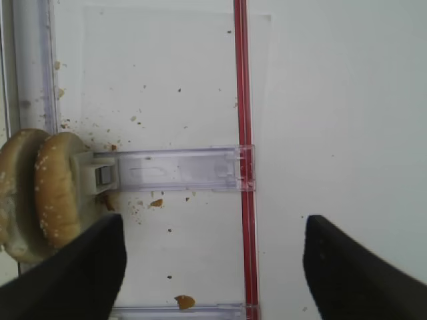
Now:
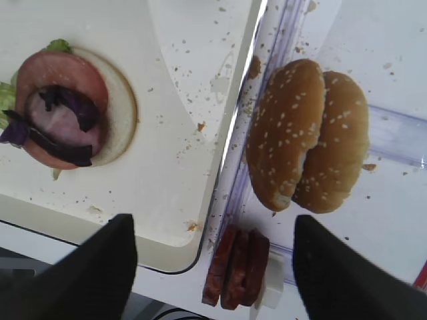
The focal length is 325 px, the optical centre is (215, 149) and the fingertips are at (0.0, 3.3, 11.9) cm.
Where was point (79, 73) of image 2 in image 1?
out of view
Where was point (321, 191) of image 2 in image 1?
[52, 229]
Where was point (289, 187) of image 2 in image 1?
[1, 232]
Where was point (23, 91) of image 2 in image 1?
out of view
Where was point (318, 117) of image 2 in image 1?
[9, 167]
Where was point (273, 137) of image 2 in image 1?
out of view
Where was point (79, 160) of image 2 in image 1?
out of view
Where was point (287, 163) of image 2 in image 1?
out of view
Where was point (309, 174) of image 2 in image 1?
[40, 218]
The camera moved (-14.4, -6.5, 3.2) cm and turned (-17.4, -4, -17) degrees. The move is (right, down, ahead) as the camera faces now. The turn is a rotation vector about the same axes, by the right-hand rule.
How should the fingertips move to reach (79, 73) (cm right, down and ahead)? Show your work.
In image 1: out of view, so can't triangulate
Estimated depth ≈ 23.5 cm
Right of the camera = (x - centre x) × depth / focal length = (79 - 215) × 23.5 / 325 = -9.8 cm
Down from the camera = (y - centre y) × depth / focal length = (73 - 149) × 23.5 / 325 = -5.5 cm
From the fingertips = (right, down, depth) - fingertips = (-9.8, -5.5, 23.5) - (0.0, 3.3, 11.9) = (-9.8, -8.8, 11.6) cm
Would the fingertips close on that exact spot? no
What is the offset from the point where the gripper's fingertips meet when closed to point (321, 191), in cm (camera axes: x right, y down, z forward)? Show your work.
In image 1: (52, 229)
Lens distortion: small
Corrected for the turn = (52, 229) rotated by (17.4, 4, 17) degrees = (79, 83)
Disparity in x = 79 - 321 = -242 px
Pixels from centre = 79 - 215 = -136 px
Depth = (focal length × move right - pixels from centre × move ahead) / disparity = (325 × (-14.4) - (-136) × 3.2) / (-242) = (-4680 - (-435.2)) / (-242) = -4244.8 / (-242) = 17.5 cm
Right of the camera = (x - centre x) × depth / focal length = (321 - 215) × 17.5 / 325 = 5.7 cm
Down from the camera = (y - centre y) × depth / focal length = (191 - 149) × 17.5 / 325 = 2.3 cm
From the fingertips = (right, down, depth) - fingertips = (5.7, 2.3, 17.5) - (0.0, 3.3, 11.9) = (5.7, -1.0, 5.6) cm
Would the fingertips close on that exact spot? no
